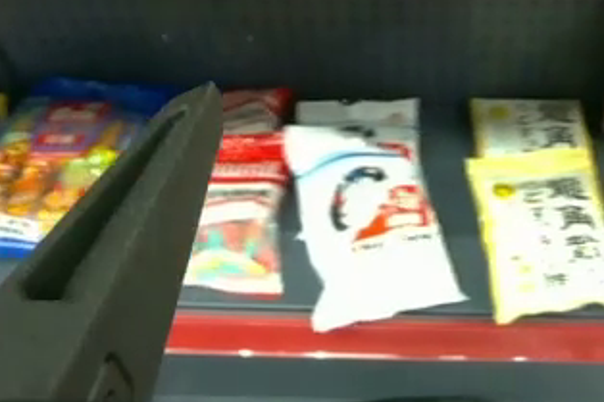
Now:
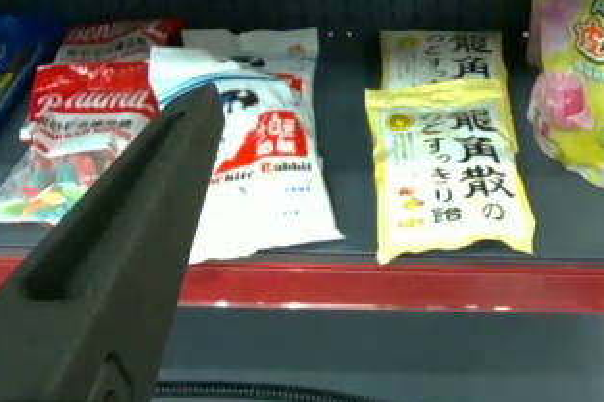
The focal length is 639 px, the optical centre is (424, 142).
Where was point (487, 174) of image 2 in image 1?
[586, 241]
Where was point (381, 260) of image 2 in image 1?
[500, 320]
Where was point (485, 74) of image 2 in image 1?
[571, 143]
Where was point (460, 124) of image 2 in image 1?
[556, 193]
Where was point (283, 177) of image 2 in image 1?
[414, 246]
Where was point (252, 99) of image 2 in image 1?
[381, 175]
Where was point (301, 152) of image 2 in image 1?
[425, 223]
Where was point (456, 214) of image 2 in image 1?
[563, 279]
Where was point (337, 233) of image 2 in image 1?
[462, 295]
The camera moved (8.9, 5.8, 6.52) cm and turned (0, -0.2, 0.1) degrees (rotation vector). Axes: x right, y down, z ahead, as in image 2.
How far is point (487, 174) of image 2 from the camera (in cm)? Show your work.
In image 1: (586, 241)
Lens distortion: small
Corrected for the turn = (586, 241) rotated by (0, 0.2, -0.1) degrees = (589, 241)
Shift in x = 589 - 487 = 102 px
Pixels from centre = 589 - 424 = 165 px
Depth = (focal length * move right - pixels from centre * move ahead) / shift = (639 * 8.9 - 165 * 6.52) / 102 = (5687.1 - 1075.8) / 102 = 4611.3 / 102 = 45.2 cm
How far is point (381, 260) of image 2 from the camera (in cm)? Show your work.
In image 1: (500, 320)
Lens distortion: small
Corrected for the turn = (500, 320) rotated by (0, 0.2, -0.1) degrees = (503, 320)
Shift in x = 503 - 381 = 122 px
Pixels from centre = 503 - 424 = 79 px
Depth = (focal length * move right - pixels from centre * move ahead) / shift = (639 * 8.9 - 79 * 6.52) / 122 = (5687.1 - 515.08) / 122 = 5172.02 / 122 = 42.4 cm
